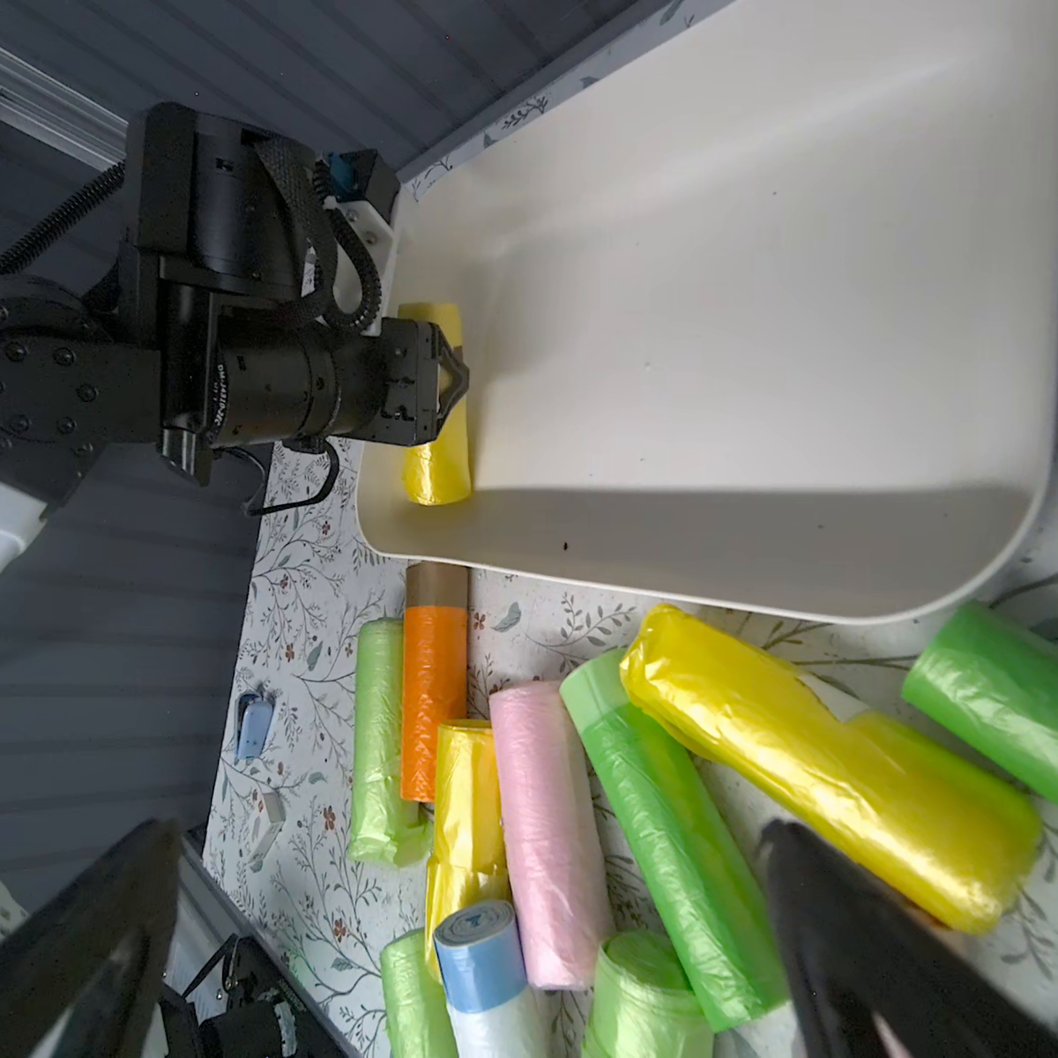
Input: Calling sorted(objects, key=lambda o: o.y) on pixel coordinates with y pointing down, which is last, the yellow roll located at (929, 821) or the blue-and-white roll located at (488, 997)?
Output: the blue-and-white roll
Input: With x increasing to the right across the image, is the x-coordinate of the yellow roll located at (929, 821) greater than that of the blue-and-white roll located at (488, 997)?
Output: yes
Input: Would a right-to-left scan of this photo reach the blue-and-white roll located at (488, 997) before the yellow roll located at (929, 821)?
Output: no
